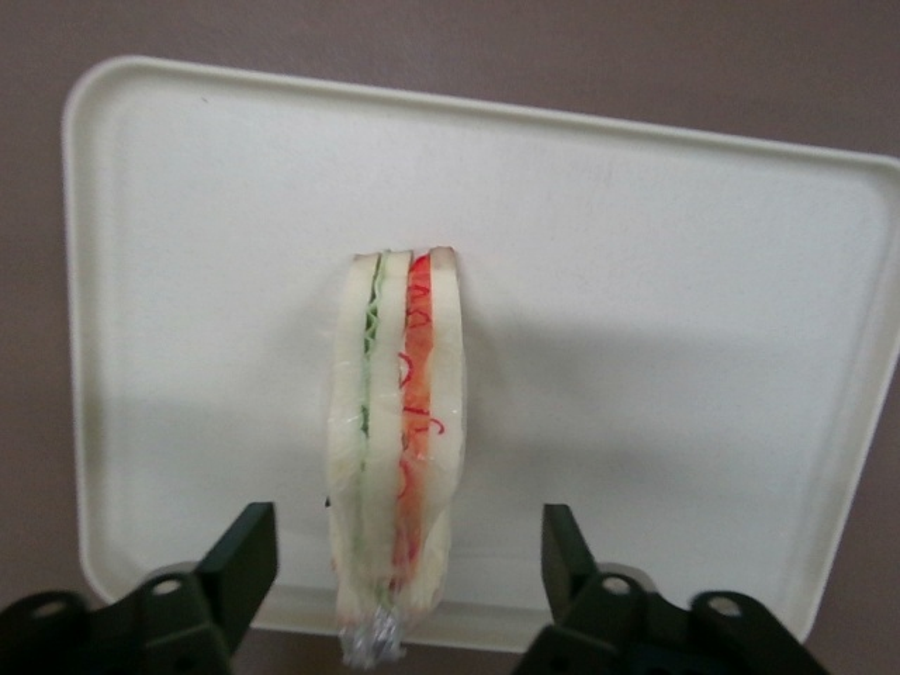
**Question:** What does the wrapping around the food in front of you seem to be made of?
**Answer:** Clear plastic film

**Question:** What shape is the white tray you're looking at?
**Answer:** It is a rectangle with rounded corners and a raised rim.

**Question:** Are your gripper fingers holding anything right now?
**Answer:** No, they're empty.

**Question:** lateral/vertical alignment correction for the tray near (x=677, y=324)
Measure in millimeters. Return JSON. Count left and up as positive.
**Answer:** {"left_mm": -119, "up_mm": 46}

